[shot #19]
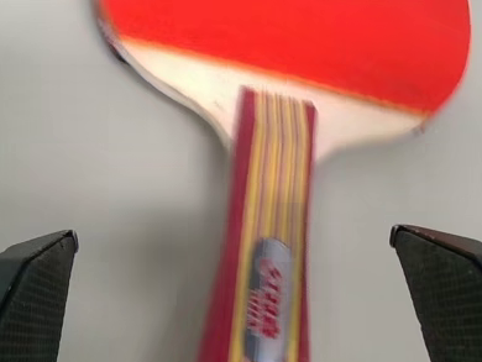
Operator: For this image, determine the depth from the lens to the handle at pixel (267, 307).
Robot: ~146 mm.
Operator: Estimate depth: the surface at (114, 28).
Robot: ~176 mm.
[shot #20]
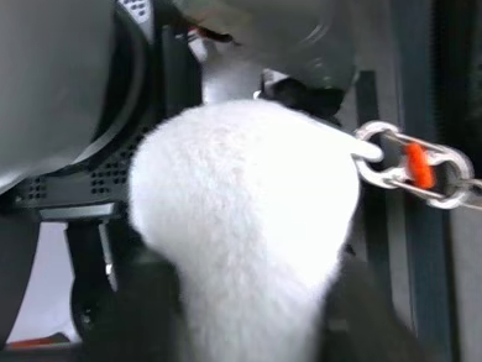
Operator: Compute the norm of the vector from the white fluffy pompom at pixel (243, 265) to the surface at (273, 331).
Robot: ~10 mm.
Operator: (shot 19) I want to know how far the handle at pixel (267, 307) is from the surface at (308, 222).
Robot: ~48 mm.
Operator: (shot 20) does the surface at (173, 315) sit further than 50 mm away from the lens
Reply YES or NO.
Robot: YES.
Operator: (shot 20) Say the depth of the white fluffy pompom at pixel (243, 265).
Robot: ~71 mm.
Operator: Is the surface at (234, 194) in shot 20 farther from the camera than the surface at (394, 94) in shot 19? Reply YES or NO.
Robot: NO.
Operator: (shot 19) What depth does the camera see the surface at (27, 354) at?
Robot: ~71 mm.
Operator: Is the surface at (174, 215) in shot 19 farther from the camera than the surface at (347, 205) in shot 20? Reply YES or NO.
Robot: YES.
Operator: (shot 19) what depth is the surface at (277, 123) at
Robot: ~177 mm.
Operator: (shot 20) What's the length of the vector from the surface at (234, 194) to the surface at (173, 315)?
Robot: ~19 mm.
